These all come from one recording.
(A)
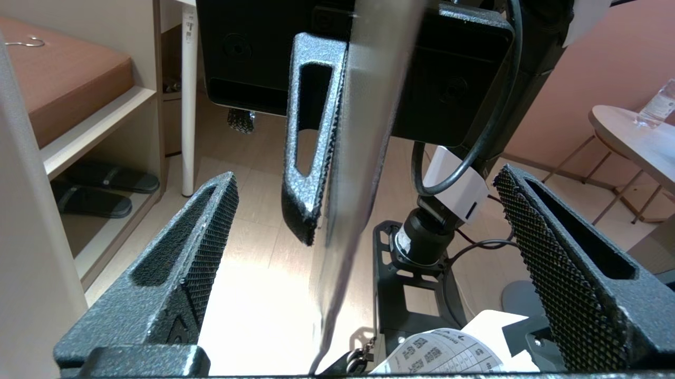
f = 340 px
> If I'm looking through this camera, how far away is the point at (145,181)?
1.15 meters
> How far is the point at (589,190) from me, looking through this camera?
2.30 meters
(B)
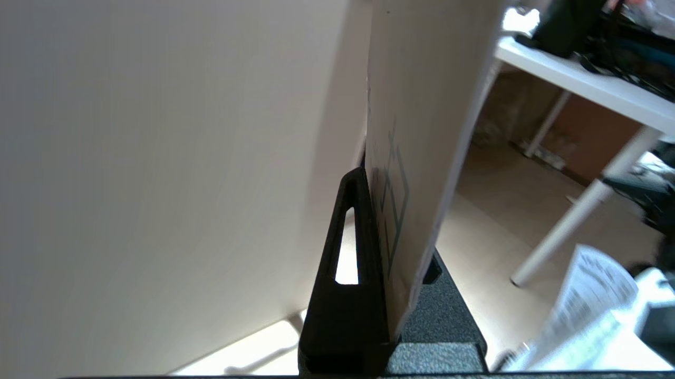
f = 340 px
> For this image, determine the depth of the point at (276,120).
0.52 meters
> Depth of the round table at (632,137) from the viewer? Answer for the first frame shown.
0.94 meters
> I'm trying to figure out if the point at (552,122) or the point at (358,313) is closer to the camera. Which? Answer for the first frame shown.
the point at (358,313)
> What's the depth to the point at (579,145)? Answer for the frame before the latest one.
2.14 meters
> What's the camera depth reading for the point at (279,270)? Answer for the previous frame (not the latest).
1.16 meters
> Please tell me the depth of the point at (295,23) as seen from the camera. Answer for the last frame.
0.44 meters
